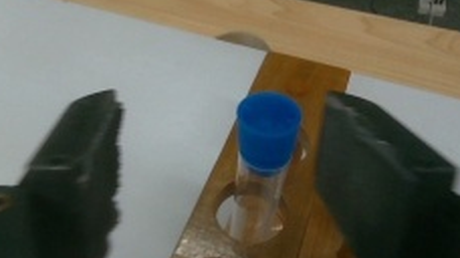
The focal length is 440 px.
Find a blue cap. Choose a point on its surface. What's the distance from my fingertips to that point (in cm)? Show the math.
Where the fingertips would meet: pixel (209, 127), depth ≈ 11.2 cm
Blue cap: pixel (269, 109), depth ≈ 11.3 cm
Forward = object depth - fingertip depth = 11.3 - 11.2 = 0.1 cm
Right of the fingertips ≈ 1.6 cm
Down from the fingertips ≈ -0.5 cm
Straight-line distance = sqrt(forward^2 + right^2 + down^2) = sqrt(0.1^2 + 1.6^2 + (-0.5)^2) = 1.7 cm
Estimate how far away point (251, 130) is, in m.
0.11
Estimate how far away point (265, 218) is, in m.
0.13
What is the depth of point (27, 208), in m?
0.07
